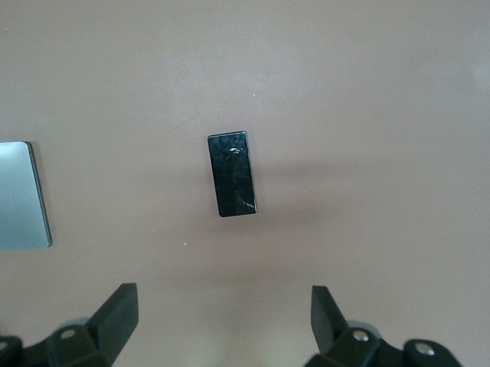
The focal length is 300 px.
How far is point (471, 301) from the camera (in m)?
0.616
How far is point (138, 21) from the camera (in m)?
0.505
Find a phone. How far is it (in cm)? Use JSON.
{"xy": [228, 148], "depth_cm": 55.1}
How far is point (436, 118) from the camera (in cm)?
53.7
